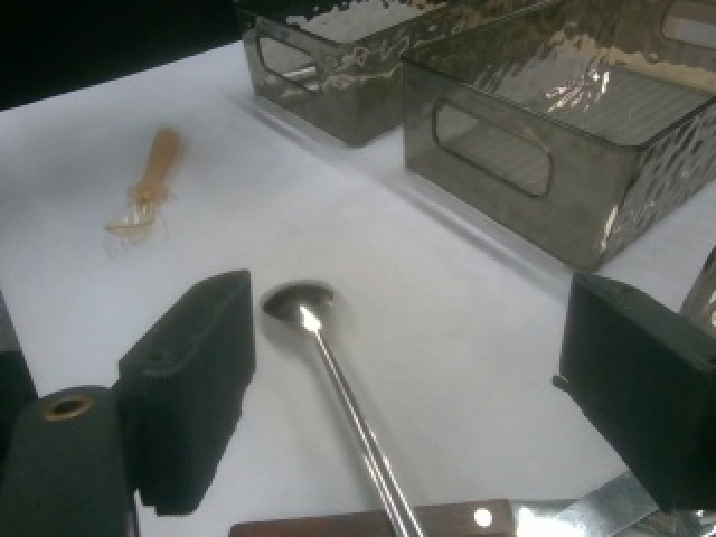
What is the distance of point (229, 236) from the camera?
0.990 feet

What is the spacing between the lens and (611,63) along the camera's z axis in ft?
1.42

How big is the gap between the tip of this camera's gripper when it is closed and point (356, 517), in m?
0.10

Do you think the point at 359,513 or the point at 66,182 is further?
the point at 66,182

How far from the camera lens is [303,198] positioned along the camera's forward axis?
324mm

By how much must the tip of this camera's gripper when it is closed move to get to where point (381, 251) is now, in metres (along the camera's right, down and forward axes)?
(0.003, -0.016, 0.169)

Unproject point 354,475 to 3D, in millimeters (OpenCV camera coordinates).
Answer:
(-1, 81, 190)

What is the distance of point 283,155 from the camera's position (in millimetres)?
364

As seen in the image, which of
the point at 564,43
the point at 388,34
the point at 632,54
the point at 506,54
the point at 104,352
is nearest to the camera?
the point at 104,352

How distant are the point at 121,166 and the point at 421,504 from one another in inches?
12.65

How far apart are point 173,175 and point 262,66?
12.6 cm

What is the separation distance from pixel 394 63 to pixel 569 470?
11.00 inches

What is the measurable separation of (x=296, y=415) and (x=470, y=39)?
0.857 ft

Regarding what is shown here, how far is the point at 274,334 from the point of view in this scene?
0.797 ft

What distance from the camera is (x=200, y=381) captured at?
7.4 centimetres

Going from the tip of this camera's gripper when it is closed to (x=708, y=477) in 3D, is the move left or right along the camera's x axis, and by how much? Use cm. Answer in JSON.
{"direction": "right", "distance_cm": 3.9}

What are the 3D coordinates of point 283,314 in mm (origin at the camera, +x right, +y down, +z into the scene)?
(-38, 23, 248)

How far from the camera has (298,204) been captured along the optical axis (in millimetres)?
319

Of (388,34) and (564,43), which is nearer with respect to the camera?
(388,34)

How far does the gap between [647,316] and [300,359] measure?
0.17m

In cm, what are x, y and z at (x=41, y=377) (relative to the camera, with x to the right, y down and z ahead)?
(-15.2, 5.2, 23.3)

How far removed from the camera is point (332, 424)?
0.675 ft

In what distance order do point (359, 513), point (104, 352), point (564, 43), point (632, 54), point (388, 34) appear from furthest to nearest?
1. point (632, 54)
2. point (564, 43)
3. point (388, 34)
4. point (104, 352)
5. point (359, 513)

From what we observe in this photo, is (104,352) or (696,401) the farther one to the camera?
(104,352)

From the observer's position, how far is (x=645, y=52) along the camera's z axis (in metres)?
0.41

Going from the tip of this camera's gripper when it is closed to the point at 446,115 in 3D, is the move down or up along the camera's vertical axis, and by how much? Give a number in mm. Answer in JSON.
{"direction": "up", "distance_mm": 95}

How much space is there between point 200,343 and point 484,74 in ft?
1.08
